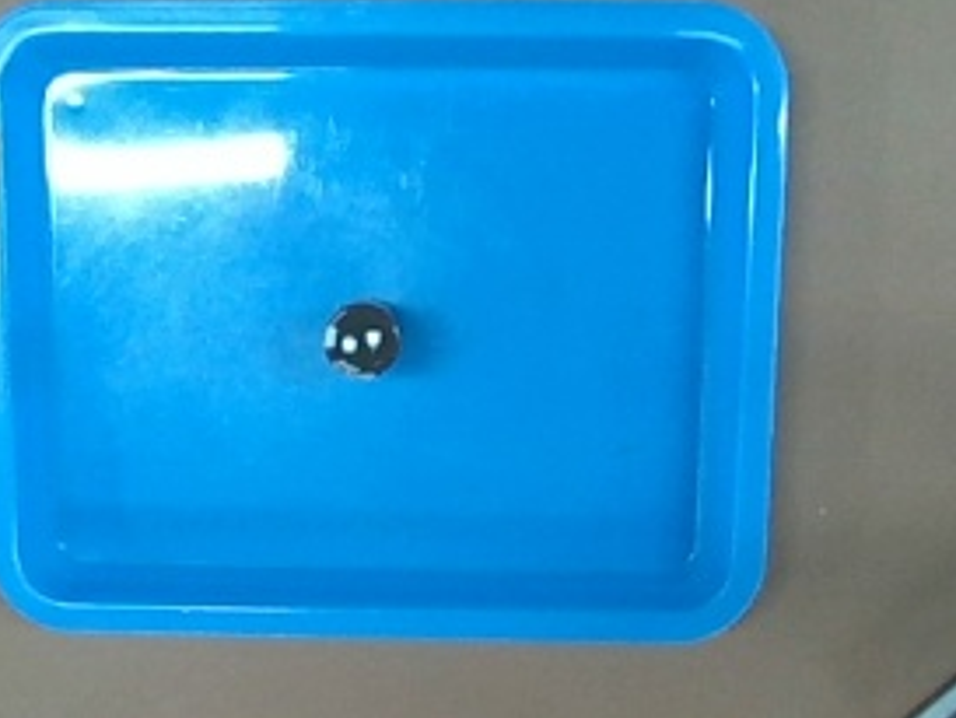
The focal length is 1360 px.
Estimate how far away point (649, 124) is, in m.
0.575
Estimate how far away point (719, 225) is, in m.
0.572
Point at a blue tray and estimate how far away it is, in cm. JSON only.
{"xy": [120, 583], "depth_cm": 59.9}
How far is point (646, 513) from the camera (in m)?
0.600
